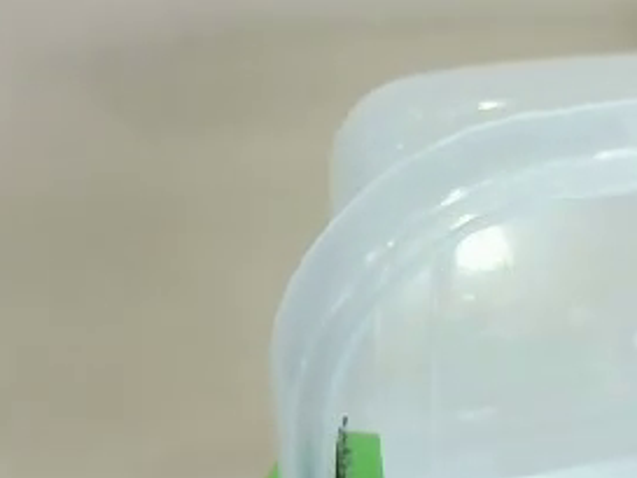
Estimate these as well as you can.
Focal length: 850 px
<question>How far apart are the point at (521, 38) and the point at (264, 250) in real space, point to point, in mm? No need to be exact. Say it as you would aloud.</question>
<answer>one hundred fifty-nine millimetres</answer>
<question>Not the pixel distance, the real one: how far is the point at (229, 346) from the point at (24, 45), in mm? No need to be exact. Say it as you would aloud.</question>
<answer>one hundred seventy-five millimetres</answer>
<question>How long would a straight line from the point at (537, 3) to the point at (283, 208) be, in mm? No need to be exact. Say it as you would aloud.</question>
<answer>one hundred fifty-five millimetres</answer>
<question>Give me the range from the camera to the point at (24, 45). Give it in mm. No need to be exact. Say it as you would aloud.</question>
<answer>three hundred fifty-two millimetres</answer>
